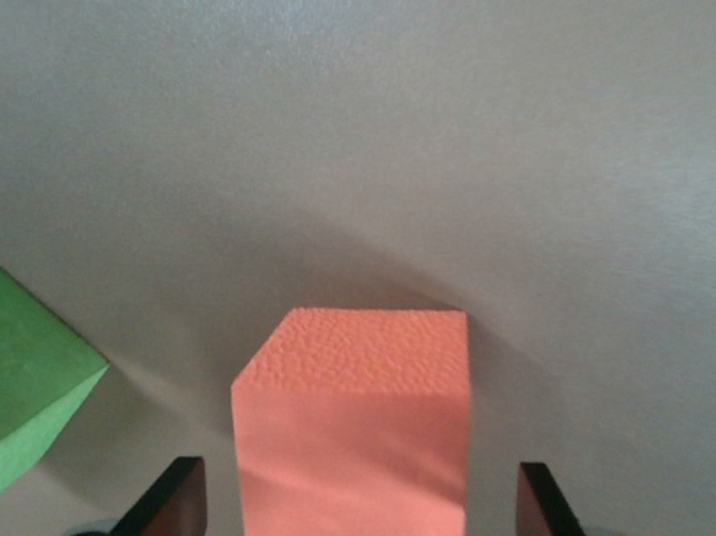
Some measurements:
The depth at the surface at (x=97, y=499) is 23.4 cm.
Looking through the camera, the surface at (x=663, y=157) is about 16.5 cm away.
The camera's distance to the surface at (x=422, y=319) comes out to 18.2 cm.
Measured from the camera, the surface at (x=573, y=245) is 17.6 cm away.
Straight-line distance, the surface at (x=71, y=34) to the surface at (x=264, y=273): 9.7 cm.
